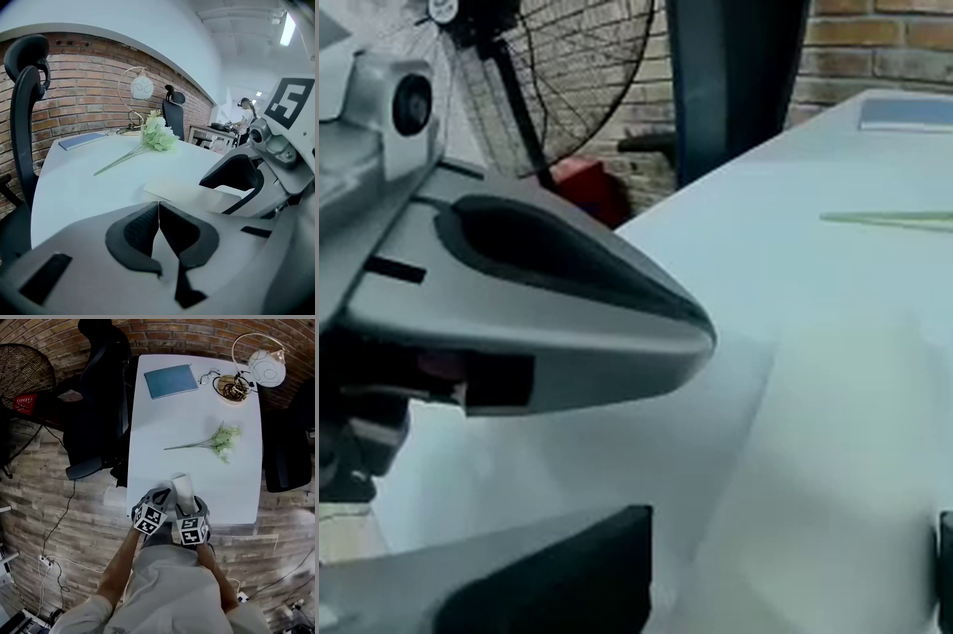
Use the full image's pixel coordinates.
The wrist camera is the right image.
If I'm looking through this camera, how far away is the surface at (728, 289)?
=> 225 mm
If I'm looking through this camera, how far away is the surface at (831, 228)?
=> 241 mm
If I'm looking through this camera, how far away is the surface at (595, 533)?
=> 75 mm
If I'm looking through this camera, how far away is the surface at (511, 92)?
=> 893 mm
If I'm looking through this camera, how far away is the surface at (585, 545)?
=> 71 mm
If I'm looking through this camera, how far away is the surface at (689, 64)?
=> 318 mm
